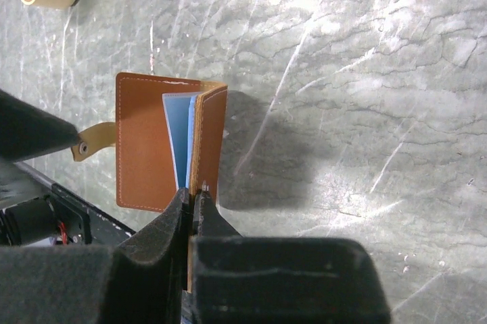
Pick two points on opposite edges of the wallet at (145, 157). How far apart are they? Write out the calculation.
True size ≈ 10.1 cm
Edges: (140, 208), (154, 76)
Size in pixels = √((154 − 140)² + (208 − 76)²) = 133 px
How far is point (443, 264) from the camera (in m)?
0.15
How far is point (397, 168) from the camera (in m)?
0.15
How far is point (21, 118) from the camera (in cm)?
18.0
